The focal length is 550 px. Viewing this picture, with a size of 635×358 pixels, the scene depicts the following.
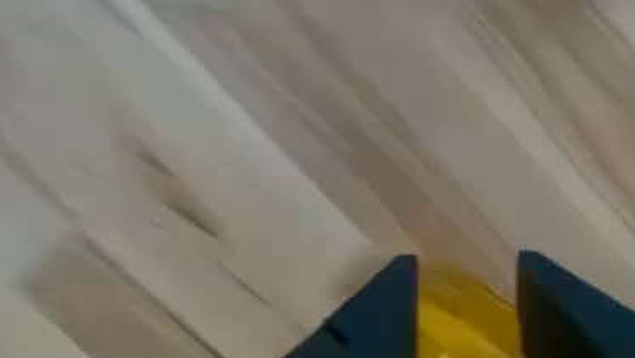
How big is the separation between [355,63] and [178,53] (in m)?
0.08

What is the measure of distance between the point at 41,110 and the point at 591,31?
26.5 cm

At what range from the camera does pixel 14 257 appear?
0.917 feet

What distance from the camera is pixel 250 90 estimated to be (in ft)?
0.88

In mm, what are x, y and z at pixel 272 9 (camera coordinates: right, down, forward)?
(-20, -80, 267)

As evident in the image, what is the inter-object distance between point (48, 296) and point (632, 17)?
12.31 inches

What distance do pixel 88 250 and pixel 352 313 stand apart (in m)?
0.23

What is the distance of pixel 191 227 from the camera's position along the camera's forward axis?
0.27m

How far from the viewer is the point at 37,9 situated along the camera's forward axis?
27.4 cm

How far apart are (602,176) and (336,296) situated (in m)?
0.15

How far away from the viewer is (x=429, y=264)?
26.5cm

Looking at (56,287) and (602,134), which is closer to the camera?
(602,134)

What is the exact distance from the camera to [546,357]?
0.08 metres

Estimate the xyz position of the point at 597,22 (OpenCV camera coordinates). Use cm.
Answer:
(13.9, -7.9, 25.5)

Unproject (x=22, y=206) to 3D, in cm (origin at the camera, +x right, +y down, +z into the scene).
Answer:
(-13.3, 1.3, 27.8)

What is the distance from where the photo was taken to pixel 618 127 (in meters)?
0.26

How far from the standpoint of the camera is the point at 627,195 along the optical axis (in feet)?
0.84

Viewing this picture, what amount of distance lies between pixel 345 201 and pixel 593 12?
0.16m

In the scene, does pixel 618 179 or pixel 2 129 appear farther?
pixel 2 129

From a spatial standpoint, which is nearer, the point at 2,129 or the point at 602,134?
the point at 602,134

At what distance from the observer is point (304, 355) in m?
0.07
